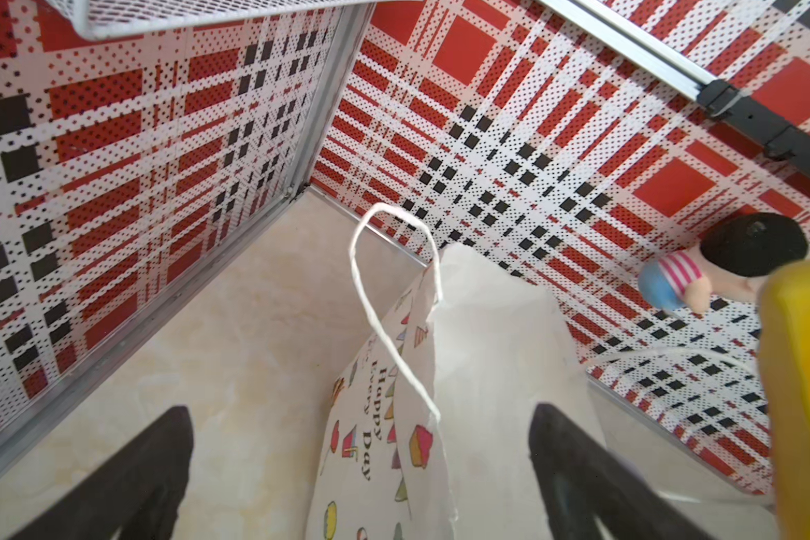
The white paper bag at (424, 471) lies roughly 4.7 inches from the fingertips.
